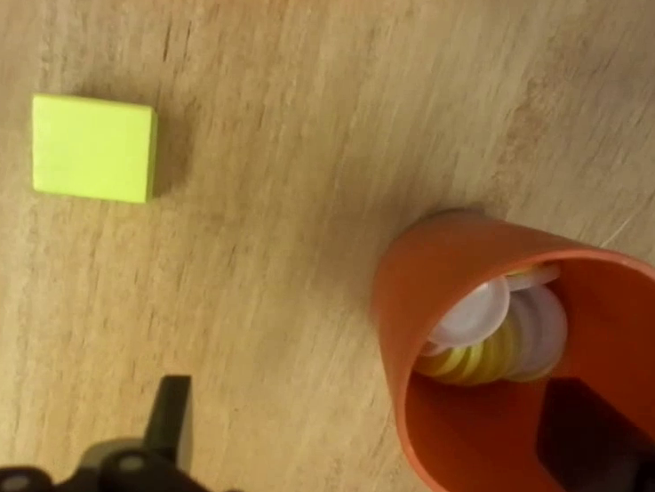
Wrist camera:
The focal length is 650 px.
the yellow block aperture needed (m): 0.036
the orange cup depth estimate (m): 0.191
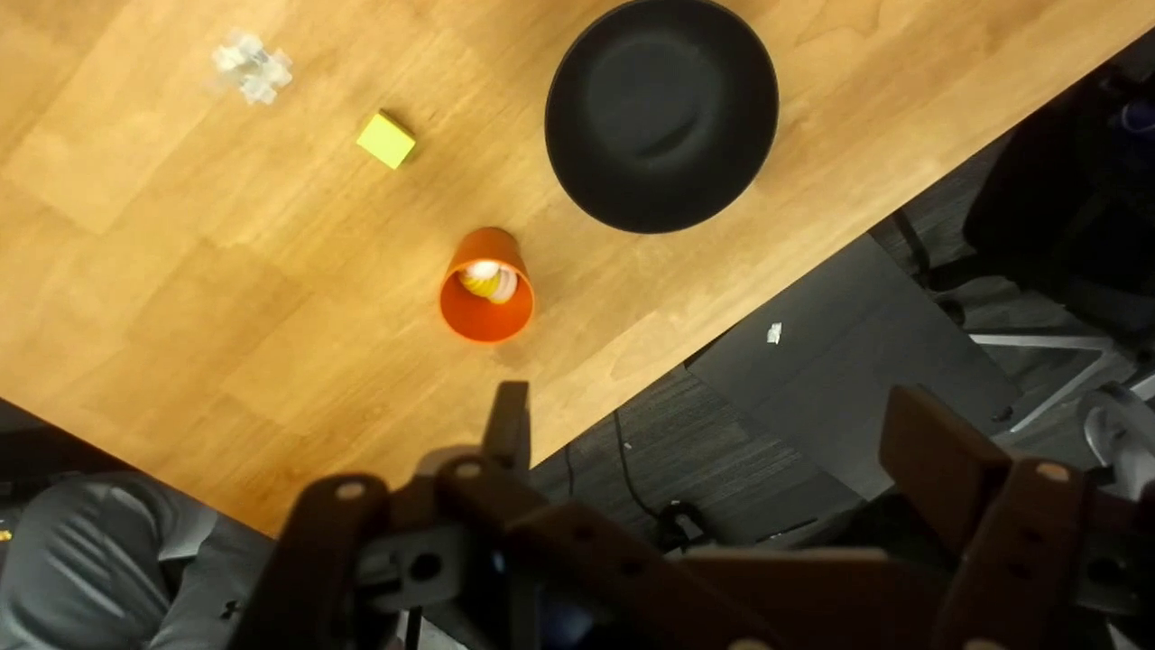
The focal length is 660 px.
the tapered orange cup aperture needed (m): 0.080
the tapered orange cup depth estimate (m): 0.560
